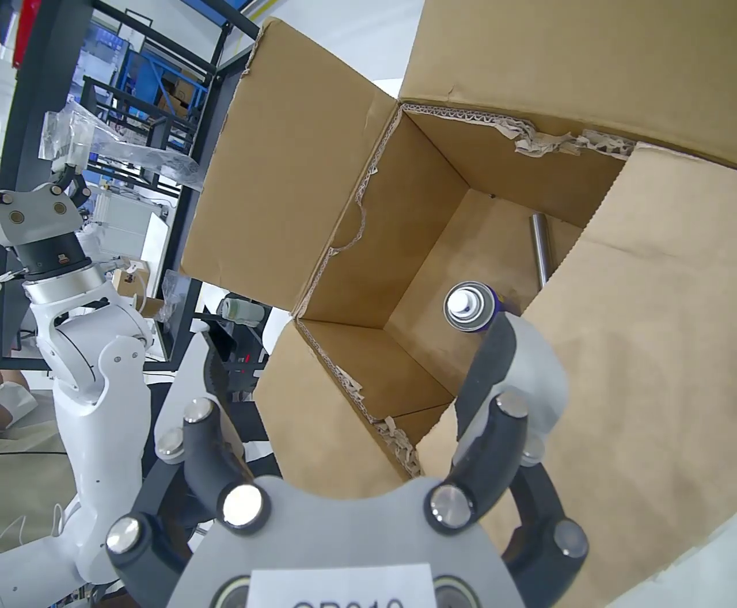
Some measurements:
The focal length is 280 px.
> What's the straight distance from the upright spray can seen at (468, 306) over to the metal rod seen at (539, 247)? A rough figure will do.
Approximately 5 in
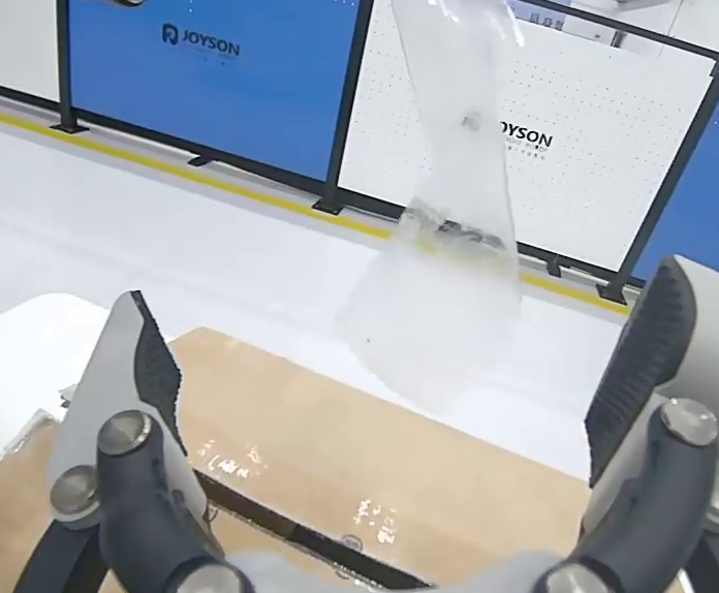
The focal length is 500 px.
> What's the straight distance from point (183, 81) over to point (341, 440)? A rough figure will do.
Approximately 103 in
